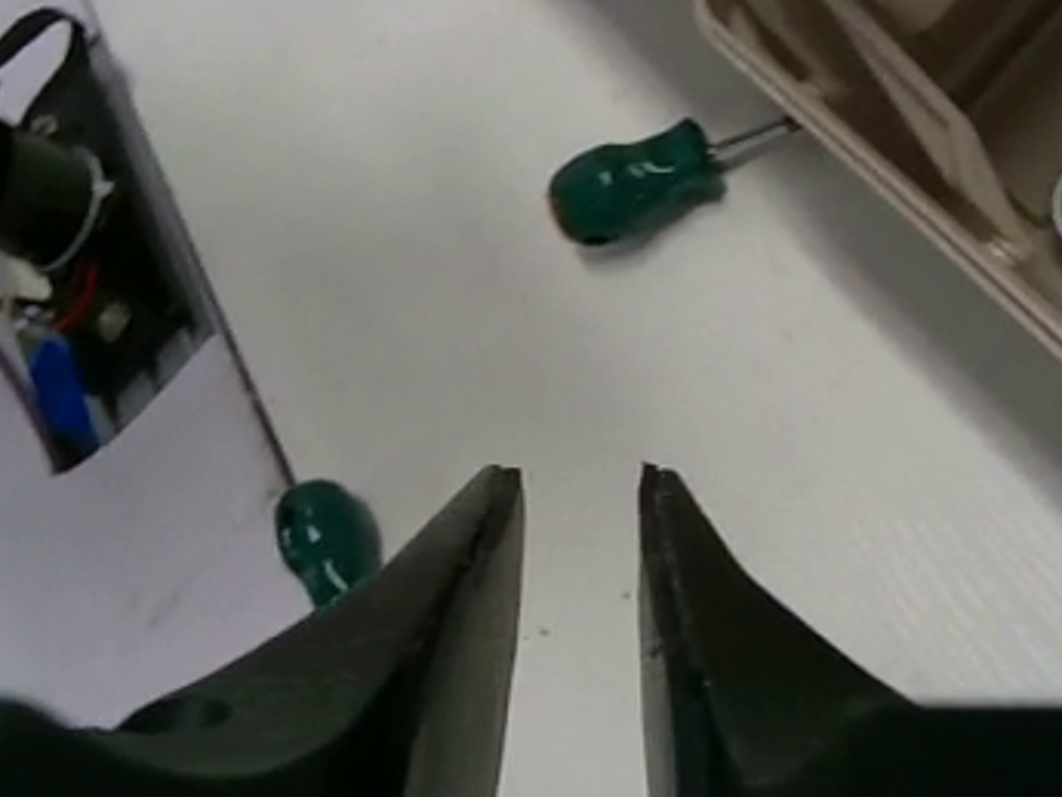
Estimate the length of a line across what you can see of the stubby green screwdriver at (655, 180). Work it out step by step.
Actual size ~ 8.3 cm
Edges: (552, 212), (778, 142)
Size in the image = sqrt((778 - 552)**2 + (212 - 142)**2) = 237 px
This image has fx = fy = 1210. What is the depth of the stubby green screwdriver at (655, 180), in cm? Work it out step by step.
Depth = focal length * actual size / size in the image = 1210 * 8.3 / 237 = 42.4 cm
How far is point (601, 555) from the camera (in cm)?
41.2
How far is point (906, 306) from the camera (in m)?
0.377
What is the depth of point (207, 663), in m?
0.493
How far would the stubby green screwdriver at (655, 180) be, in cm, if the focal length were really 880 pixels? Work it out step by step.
Depth = focal length * actual size / size in the image = 880 * 8.3 / 237 = 30.8 cm
